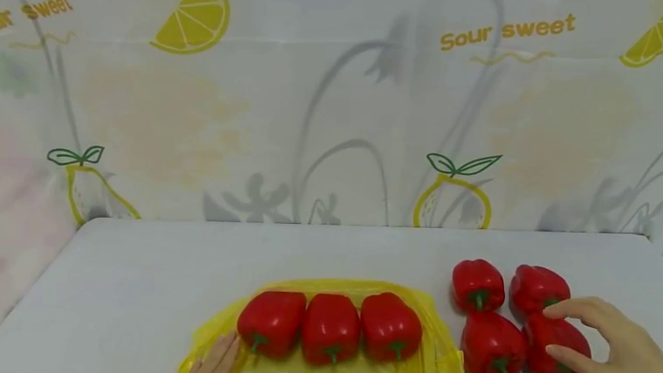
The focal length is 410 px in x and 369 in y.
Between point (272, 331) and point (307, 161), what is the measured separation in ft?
0.892

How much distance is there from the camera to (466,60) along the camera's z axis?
51.7cm

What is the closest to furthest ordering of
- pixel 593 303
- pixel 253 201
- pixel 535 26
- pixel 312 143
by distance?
pixel 593 303 < pixel 535 26 < pixel 312 143 < pixel 253 201

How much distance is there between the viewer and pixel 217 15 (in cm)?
49.6

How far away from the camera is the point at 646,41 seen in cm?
47.7

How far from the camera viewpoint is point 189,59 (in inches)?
20.89

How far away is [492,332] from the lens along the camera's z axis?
479mm

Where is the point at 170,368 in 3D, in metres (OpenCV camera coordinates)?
(-0.181, 0.231, 0.497)

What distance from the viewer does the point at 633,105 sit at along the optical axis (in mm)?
539

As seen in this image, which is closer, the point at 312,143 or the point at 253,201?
the point at 312,143

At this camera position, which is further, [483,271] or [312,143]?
[312,143]

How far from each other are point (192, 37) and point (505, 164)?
1.558 feet

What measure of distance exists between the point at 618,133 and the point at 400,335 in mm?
450

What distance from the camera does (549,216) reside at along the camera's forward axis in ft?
2.201

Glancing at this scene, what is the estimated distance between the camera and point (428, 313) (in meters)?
0.485

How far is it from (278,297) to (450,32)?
427mm

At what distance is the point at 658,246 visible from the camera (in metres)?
0.638

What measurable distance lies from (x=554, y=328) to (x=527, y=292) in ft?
0.204

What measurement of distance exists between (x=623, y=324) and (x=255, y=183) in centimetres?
51.7

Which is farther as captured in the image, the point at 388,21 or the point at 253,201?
the point at 253,201

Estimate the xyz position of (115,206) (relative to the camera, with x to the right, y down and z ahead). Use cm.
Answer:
(-35.1, 3.7, 71.6)

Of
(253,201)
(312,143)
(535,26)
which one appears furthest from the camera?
(253,201)

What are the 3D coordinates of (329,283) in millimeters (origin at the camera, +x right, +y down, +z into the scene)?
(-1, 141, 546)
